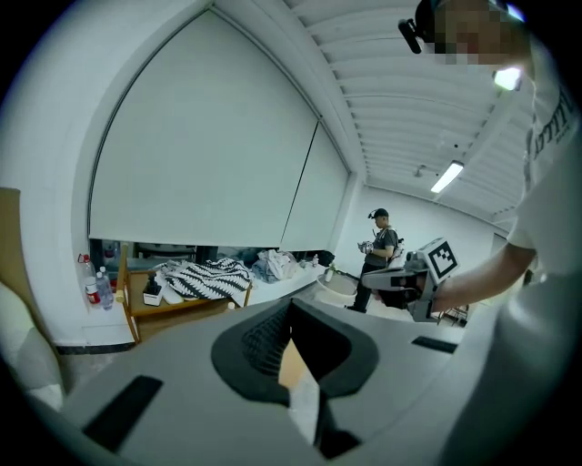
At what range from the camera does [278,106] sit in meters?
1.050

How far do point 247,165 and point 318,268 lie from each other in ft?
7.330

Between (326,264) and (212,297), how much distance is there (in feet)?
8.292

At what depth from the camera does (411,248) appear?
2.864m

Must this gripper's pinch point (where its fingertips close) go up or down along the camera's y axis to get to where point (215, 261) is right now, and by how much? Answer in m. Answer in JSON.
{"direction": "down", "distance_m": 0.143}

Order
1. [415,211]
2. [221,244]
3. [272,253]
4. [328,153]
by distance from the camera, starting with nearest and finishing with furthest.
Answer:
[221,244]
[272,253]
[328,153]
[415,211]

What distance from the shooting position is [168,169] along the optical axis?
0.631 m

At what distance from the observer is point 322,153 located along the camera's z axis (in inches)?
73.65

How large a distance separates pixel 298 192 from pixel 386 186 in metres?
3.052

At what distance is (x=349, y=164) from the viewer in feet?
8.776

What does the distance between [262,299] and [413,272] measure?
60.44 inches

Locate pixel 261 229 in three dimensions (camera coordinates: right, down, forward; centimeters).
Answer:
(-31.2, -2.8, 141.4)

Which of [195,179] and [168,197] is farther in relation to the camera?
[195,179]

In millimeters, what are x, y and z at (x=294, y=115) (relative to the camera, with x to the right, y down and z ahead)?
(32, -1282, 1229)

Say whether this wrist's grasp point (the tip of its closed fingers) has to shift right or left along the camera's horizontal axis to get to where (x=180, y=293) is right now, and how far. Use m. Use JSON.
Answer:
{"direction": "left", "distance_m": 0.518}

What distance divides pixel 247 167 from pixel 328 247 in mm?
2575

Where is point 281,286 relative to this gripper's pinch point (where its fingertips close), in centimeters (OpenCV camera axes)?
(-13.3, 63.4, 156.9)

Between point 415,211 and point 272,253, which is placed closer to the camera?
point 272,253

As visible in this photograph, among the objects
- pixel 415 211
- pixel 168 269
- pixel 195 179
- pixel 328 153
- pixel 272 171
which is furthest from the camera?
pixel 415 211

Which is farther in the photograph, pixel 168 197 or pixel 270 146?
pixel 270 146

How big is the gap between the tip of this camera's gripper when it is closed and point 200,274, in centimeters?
75.9

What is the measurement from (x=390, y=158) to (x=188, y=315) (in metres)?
3.771

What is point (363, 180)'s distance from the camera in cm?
337.7

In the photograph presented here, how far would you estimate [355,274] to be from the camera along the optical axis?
140.06 inches

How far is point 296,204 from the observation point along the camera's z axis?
175.0 cm

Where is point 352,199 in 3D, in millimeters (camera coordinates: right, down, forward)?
(1442, -772, 3036)

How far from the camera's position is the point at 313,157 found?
1729 mm
